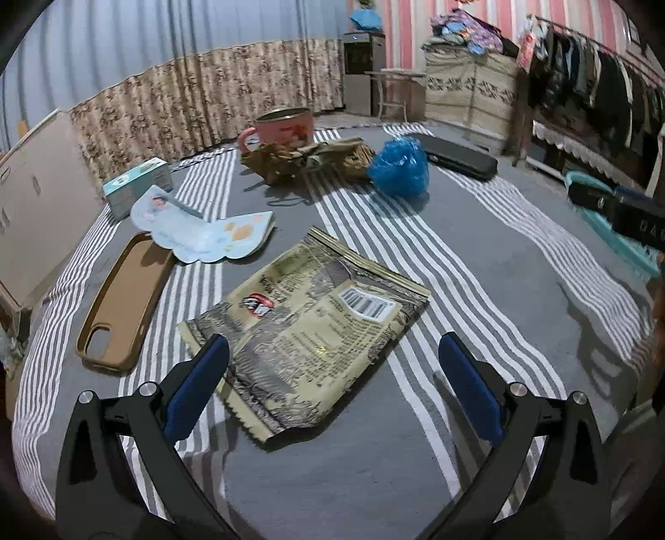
camera range to the surface at (268, 228) - 209 mm
camera range to the crumpled blue plastic bag at (399, 166) - 214 mm
camera range to the barcode at (368, 303) - 149 mm
camera range to the surface at (303, 89) - 2314 mm
